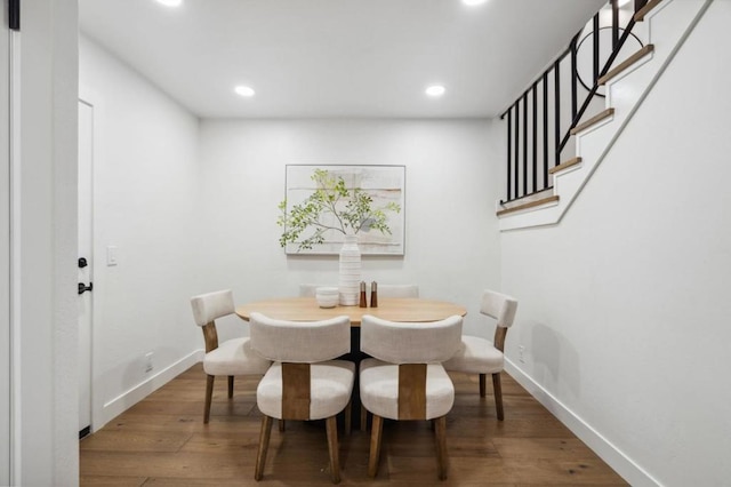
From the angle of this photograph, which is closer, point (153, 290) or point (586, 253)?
point (586, 253)

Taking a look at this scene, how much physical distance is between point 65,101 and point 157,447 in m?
1.94

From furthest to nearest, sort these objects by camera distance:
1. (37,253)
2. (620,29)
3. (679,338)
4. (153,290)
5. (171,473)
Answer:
(153,290) > (620,29) > (171,473) > (679,338) > (37,253)

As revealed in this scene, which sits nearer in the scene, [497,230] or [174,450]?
[174,450]

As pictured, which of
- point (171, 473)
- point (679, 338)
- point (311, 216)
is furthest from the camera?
point (311, 216)

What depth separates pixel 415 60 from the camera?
94.7 inches

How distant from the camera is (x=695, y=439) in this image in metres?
1.35

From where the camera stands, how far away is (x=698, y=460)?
1.34 m

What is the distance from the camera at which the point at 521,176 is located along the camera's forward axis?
3.19 m

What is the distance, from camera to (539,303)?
2.61m

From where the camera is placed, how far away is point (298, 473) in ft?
5.76

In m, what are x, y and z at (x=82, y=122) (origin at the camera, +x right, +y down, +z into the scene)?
(-1.75, -0.75, 2.11)

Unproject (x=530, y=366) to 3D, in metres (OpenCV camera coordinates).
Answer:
(1.34, 1.00, 2.76)

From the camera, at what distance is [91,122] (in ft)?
7.13

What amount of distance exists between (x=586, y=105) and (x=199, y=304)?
2845 millimetres

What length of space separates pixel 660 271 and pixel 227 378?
300 centimetres

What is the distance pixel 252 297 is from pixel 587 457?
2981 mm

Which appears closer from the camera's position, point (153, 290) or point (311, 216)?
point (153, 290)

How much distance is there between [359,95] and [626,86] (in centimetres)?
194

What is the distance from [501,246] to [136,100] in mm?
3436

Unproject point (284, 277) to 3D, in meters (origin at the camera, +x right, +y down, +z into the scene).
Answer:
(-0.84, 0.35, 3.54)

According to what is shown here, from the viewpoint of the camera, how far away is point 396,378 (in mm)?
1753

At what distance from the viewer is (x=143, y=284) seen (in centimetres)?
266
